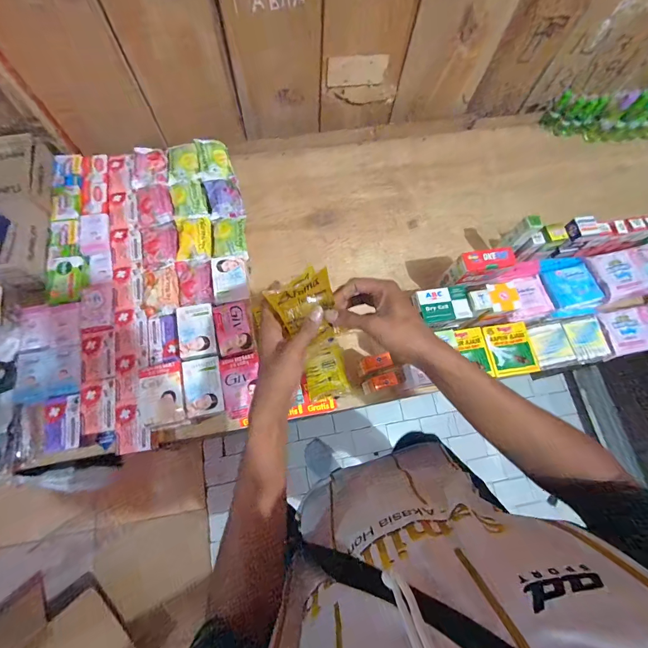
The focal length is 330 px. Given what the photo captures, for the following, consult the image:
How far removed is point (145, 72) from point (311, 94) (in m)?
0.339

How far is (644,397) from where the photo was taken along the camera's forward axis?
3.821 ft

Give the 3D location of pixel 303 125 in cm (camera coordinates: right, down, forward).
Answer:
(-4.9, -47.7, 79.5)

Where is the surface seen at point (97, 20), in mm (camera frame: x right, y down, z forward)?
(-393, -525, 575)

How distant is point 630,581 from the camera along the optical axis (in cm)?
21.9

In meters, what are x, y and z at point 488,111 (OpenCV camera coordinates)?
(0.426, -0.549, 0.858)

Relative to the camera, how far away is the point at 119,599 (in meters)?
1.150

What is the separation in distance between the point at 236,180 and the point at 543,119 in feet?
2.528

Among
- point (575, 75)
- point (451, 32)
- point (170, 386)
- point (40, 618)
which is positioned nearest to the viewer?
point (170, 386)

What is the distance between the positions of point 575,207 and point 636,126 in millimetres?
211

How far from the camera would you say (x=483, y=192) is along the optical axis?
0.786 meters

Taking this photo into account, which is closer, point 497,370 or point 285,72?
point 497,370

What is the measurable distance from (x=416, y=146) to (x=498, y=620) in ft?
2.891

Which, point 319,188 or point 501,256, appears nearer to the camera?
point 501,256

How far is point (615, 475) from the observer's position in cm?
34.2

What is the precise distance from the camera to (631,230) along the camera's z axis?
25.92 inches

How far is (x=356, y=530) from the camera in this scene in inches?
15.23

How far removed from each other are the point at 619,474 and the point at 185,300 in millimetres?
654

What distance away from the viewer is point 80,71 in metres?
0.633

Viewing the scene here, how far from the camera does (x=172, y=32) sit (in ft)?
2.012

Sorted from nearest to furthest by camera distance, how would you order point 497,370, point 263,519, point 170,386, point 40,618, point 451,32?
point 263,519 → point 170,386 → point 497,370 → point 451,32 → point 40,618

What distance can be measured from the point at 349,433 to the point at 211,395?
3.012 feet

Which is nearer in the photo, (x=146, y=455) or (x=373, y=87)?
(x=373, y=87)
